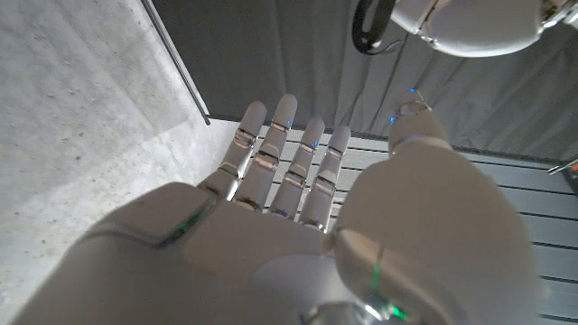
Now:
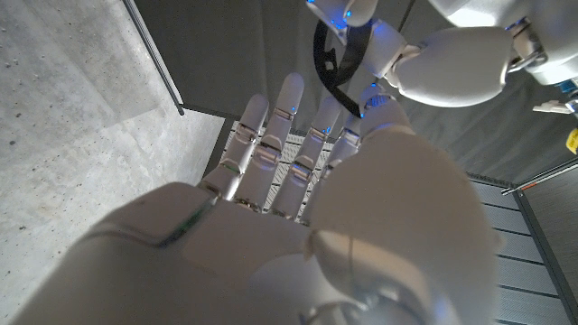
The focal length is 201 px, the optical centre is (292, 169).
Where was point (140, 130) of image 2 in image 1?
[173, 142]
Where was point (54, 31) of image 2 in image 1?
[104, 60]
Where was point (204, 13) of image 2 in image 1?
[225, 26]
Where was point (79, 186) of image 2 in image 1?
[127, 194]
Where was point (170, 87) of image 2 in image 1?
[197, 99]
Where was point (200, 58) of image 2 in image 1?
[223, 68]
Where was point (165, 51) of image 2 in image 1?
[192, 67]
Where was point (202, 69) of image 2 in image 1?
[225, 79]
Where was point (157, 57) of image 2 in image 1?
[185, 73]
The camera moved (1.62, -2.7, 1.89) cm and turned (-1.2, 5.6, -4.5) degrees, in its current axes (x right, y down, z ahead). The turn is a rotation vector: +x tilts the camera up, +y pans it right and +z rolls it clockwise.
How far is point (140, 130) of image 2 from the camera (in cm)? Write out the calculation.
In image 1: (173, 142)
Lens distortion: small
With the camera's turn undone = (173, 142) rotated by (1.2, -5.6, 4.5) degrees = (147, 125)
Disparity in x = 147 − 140 = 7 px, too small to triangulate
Depth by eye ≈ 77.6 cm
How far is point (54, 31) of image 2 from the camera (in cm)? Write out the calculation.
In image 1: (104, 60)
Lens distortion: small, but non-square pixels can throw off triangulation
Depth by eye ≈ 46.5 cm
